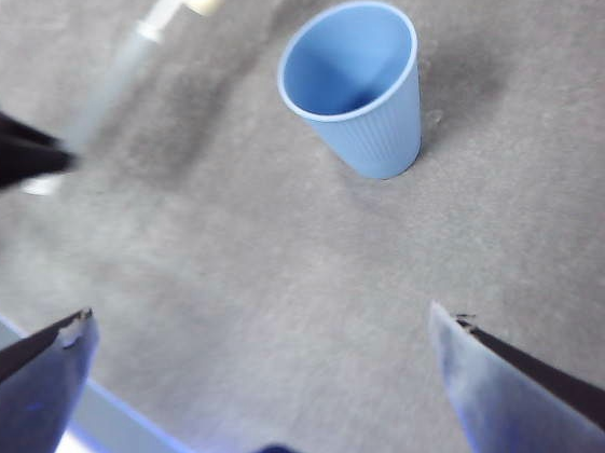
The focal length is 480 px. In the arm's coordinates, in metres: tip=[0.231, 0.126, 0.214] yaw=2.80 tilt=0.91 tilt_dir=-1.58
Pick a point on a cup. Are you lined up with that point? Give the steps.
Cup: pixel (355, 84)
Spot straight below the gripper: (392, 410)
Error right in the picture ≈ 0.006 m (as if seen from straight overhead; perspective puts the point's pixel left of the landing spot)
Error up in the picture ≈ 0.215 m
Picture right, in the arm's axes = (cos(yaw), sin(yaw)) = (cos(2.80), sin(2.80)) = (-0.942, 0.335)
Picture up, in the arm's axes = (-sin(yaw), cos(yaw)) = (-0.335, -0.942)
Move = error right · picture right + error up · picture up = 0.006 · (-0.942, 0.335) + 0.215 · (-0.335, -0.942) = (-0.078, -0.201) m
Goal = tip + move = (0.231, 0.126) + (-0.078, -0.201) = (0.153, -0.075) m
Distance to move = √((-0.078)² + (-0.201)²) = 0.216 m
Lined up (within 0.02 m)? 0.216 ≥ 0.02, so no
